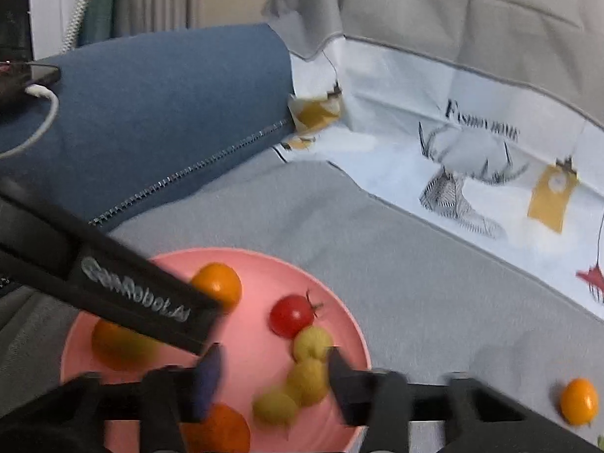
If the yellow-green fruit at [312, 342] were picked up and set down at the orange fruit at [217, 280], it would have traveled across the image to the left.
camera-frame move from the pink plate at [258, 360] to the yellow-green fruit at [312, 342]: 4 centimetres right, 1 centimetre up and 0 centimetres back
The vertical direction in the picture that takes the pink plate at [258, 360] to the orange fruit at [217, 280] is up.
